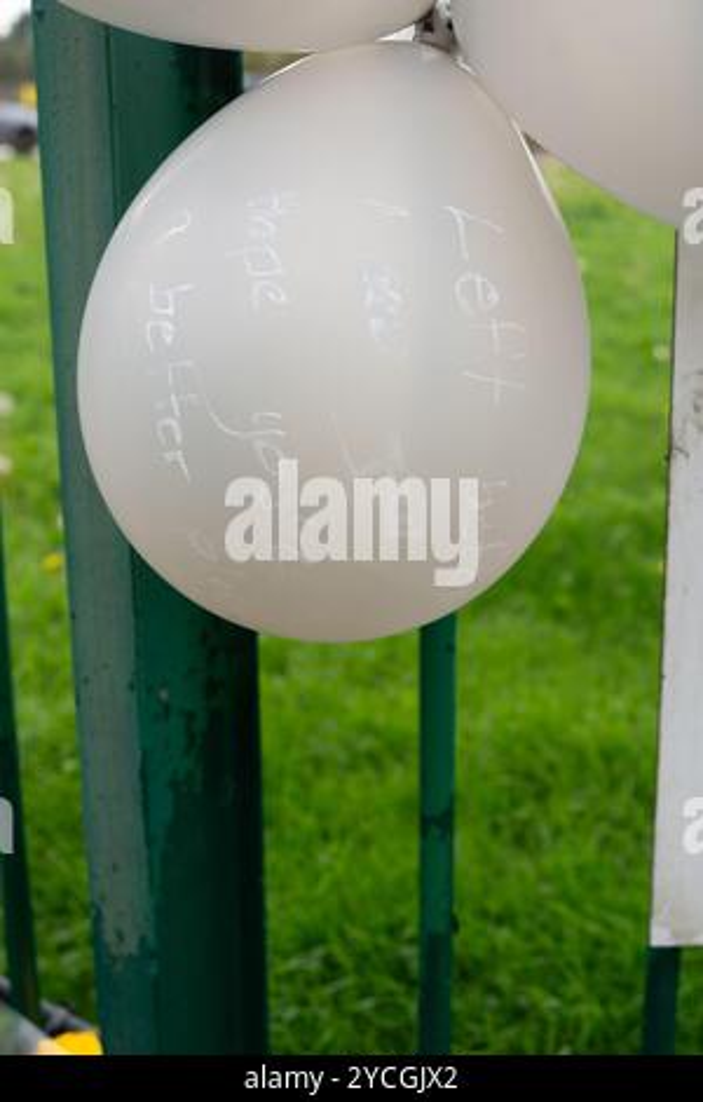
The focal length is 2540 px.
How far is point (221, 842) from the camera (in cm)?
146.8
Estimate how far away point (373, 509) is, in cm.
117.0
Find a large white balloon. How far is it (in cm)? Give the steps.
Position in the image: (333, 338)
Edge pixels: (230, 615), (441, 52)
Apparent size = sqrt((441 - 230)^2 + (615 - 52)^2) = 601 px
Physical size ≈ 27.5 cm
Distance from the camera = focal length * physical size / apparent size = 2540 * 27.5 / 601 = 116.2 cm
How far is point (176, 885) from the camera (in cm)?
145.2
